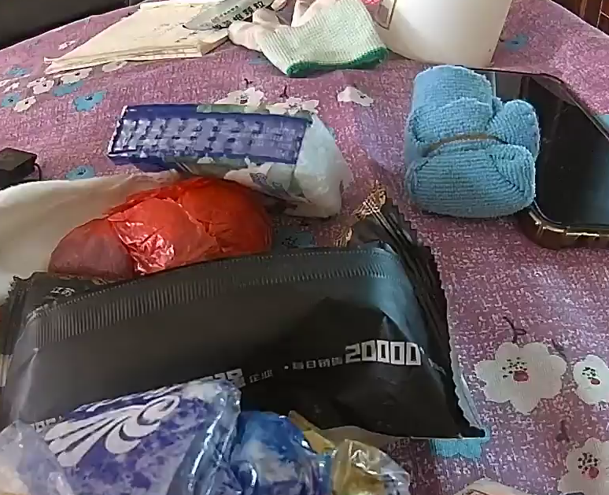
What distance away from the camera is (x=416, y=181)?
0.174 metres

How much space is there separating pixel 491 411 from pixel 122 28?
50.5 centimetres

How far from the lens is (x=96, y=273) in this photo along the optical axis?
0.133 metres

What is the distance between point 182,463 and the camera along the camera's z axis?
0.227ft

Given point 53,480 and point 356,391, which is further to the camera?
point 356,391

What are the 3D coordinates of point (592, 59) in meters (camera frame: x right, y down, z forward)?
(0.180, -0.135, 0.262)

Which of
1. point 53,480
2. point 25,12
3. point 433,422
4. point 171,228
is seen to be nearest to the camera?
point 53,480

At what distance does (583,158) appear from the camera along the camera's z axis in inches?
7.81

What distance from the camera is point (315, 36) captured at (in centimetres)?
28.7

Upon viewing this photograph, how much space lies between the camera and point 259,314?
10.1cm

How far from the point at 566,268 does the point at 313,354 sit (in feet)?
0.364

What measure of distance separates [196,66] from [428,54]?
0.522 feet

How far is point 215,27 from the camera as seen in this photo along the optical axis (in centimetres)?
39.7

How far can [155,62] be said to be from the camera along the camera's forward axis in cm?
35.6

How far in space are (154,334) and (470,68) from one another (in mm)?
253

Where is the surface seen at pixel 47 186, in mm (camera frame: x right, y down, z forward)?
(-83, -24, 142)

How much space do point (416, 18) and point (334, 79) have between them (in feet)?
0.234

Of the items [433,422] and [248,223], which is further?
[248,223]

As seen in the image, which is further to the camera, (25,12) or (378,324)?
(25,12)

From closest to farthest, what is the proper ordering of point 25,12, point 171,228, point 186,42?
point 171,228 < point 186,42 < point 25,12

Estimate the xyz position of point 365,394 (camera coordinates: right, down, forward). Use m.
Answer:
(0.012, 0.030, 0.095)

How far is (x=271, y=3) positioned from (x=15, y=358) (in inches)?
15.27

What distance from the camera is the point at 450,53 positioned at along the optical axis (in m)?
0.286
